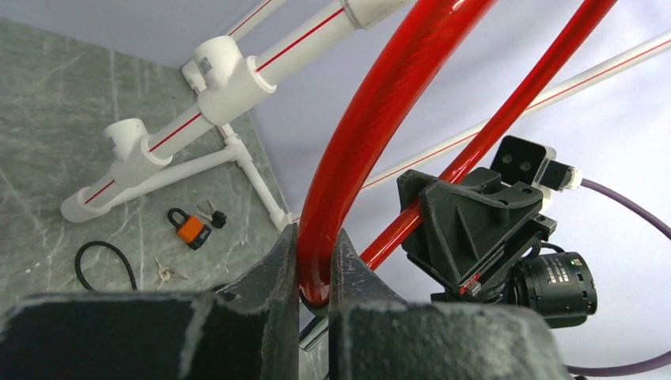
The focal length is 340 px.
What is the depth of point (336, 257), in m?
0.104
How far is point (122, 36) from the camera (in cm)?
57.1
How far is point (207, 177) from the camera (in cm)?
65.6
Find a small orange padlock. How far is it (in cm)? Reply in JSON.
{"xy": [194, 231], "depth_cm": 55.0}
